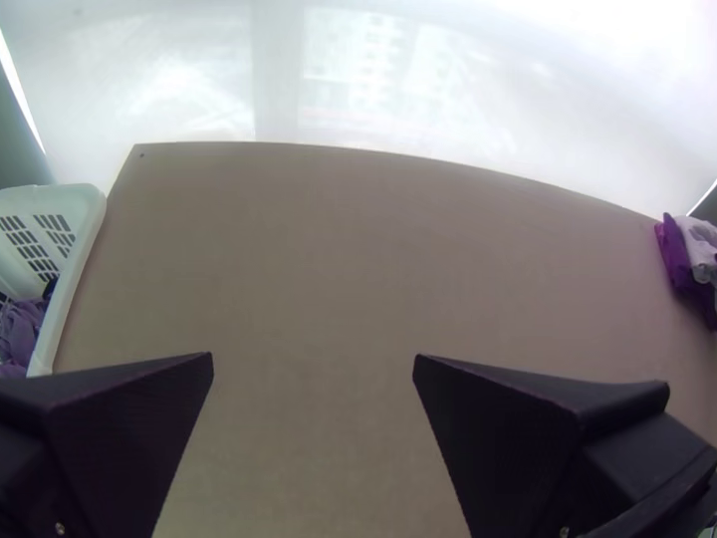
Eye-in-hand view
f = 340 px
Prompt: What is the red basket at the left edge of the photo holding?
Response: The basket is white, not red; it holds purple fabric-like material.

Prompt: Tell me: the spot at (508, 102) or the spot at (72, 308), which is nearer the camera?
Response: The spot at (72, 308).

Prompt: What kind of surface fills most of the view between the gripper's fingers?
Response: It is a plain, flat, brownish tabletop.

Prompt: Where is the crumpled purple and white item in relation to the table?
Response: It is on the table, at its right edge.

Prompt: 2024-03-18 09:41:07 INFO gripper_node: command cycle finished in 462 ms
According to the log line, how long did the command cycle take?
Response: 462 ms

